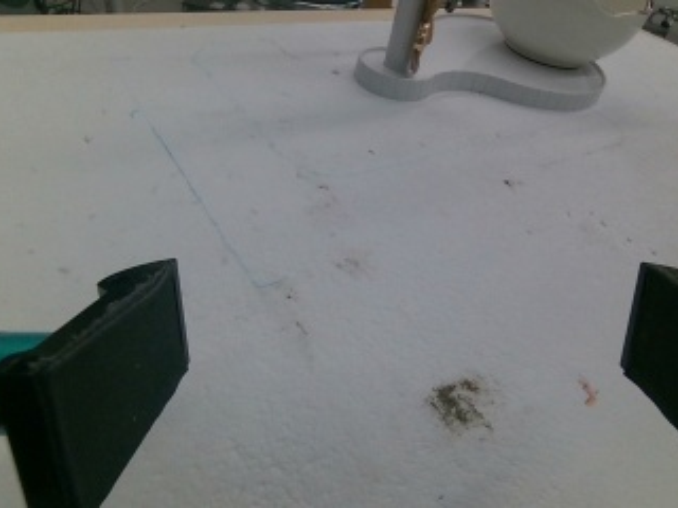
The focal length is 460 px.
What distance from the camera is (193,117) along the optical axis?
27.0 cm

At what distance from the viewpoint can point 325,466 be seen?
14.2cm

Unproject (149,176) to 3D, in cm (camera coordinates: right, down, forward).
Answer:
(-9.2, -3.8, 22.7)

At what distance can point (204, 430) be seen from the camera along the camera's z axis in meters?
0.145

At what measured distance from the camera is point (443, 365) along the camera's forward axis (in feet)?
0.576

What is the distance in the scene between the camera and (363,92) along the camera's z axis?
0.329 meters

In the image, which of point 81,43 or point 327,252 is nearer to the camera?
point 327,252

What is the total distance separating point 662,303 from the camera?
8.2 cm

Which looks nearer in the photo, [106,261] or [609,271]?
[106,261]

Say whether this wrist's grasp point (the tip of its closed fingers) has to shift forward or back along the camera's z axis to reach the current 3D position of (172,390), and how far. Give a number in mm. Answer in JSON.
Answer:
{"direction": "back", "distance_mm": 29}

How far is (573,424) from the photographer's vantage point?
0.165 meters

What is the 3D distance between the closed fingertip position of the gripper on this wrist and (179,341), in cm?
5.2

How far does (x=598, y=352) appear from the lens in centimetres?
19.2

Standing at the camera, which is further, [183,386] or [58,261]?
[58,261]

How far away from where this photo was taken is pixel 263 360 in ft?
0.542

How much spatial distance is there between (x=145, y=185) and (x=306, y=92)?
0.460 ft

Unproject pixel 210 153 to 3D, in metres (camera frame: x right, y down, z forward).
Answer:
(-0.068, -0.054, 0.248)

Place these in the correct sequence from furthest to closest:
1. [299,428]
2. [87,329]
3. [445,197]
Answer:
[445,197], [299,428], [87,329]

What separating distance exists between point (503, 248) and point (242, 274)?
0.426ft

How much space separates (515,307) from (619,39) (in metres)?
0.298

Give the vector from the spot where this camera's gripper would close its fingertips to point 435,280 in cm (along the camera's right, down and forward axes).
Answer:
(2.9, 0.5, 9.4)

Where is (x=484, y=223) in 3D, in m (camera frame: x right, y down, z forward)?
(0.078, -0.016, 0.244)

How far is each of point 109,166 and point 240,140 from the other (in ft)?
0.226

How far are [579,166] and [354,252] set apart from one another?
19.2 cm

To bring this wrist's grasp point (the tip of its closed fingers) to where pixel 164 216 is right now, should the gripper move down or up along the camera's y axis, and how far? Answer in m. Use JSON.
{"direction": "up", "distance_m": 0.024}

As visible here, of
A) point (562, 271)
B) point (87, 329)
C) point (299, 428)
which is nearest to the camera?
point (87, 329)

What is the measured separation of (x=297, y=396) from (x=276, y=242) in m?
0.076
